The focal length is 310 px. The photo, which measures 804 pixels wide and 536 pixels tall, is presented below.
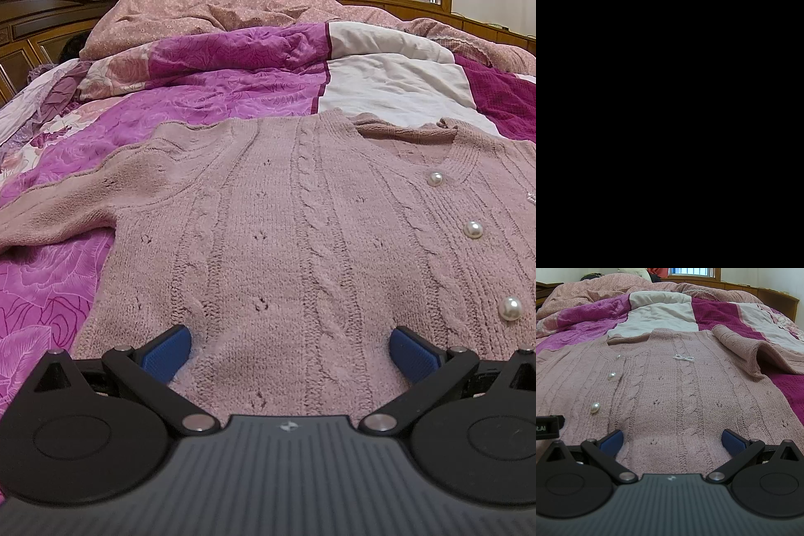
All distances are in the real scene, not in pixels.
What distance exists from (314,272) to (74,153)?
15.20 inches

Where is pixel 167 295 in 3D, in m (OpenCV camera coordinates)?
(-0.053, 0.015, 0.158)

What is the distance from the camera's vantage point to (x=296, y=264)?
16.5 centimetres

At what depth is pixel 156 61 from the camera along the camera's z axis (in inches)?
20.80

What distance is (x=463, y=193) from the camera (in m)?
0.201

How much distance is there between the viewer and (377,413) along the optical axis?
6.2 centimetres

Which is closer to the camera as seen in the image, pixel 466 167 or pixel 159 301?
pixel 159 301

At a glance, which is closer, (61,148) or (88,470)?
(88,470)

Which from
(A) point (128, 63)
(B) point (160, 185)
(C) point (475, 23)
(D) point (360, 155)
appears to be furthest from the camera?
(C) point (475, 23)

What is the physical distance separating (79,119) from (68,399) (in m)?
0.648

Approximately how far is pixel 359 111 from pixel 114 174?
303 millimetres

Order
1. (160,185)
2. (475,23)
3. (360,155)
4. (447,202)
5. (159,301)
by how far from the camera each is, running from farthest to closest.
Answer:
(475,23) → (360,155) → (160,185) → (447,202) → (159,301)

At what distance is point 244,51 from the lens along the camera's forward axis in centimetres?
50.4

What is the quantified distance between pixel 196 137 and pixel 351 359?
10.96 inches

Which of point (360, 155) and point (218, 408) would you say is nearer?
point (218, 408)

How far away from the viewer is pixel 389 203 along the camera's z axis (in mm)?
202

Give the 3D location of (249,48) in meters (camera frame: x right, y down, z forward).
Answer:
(-0.047, -0.435, 0.500)

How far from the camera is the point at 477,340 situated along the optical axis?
0.390 feet

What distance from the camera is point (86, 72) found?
0.578 m

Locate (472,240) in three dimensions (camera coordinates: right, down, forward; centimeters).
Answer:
(13.0, -1.7, 16.4)

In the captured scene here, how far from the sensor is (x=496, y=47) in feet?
1.556

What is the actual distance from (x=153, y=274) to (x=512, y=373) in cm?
17.2

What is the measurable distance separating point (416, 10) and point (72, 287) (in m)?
2.545
